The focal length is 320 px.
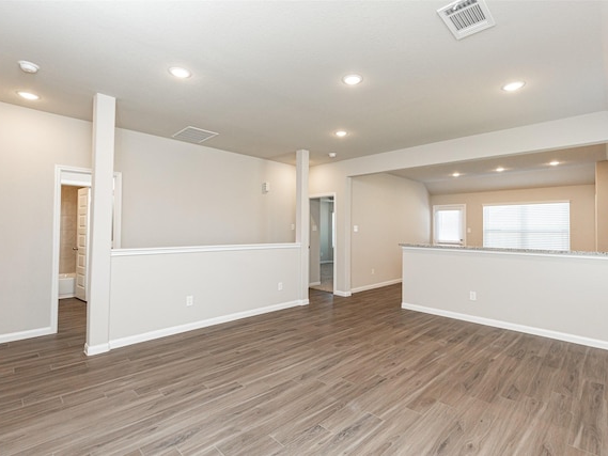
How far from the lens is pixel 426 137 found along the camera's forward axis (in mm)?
4508

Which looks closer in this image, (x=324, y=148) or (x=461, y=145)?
(x=461, y=145)

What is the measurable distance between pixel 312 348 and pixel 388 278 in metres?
4.28

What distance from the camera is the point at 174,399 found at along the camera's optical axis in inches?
94.9

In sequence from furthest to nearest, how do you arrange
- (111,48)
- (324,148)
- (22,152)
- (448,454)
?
(324,148), (22,152), (111,48), (448,454)

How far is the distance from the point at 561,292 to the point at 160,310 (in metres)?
4.82

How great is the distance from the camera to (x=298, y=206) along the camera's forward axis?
550cm

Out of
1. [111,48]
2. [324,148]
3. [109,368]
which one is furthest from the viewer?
[324,148]

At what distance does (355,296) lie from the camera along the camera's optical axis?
6096 millimetres

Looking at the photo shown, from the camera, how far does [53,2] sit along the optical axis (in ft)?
6.47

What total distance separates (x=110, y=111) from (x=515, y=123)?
4.68 meters

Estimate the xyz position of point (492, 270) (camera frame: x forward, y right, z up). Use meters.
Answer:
(4.29, 2.59, -0.59)

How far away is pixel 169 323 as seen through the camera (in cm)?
392

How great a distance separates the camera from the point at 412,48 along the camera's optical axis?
7.65ft

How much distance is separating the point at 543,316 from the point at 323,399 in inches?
125

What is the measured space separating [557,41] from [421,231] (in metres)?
6.67

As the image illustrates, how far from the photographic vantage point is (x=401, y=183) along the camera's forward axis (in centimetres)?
772

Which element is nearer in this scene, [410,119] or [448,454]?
[448,454]

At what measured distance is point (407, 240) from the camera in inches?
314

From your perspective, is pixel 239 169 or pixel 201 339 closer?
pixel 201 339

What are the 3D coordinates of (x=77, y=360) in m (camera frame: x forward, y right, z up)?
(3.14, -2.21, -1.29)

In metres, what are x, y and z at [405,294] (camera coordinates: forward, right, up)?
(5.19, 1.68, -1.10)

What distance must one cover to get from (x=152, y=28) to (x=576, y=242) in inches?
336
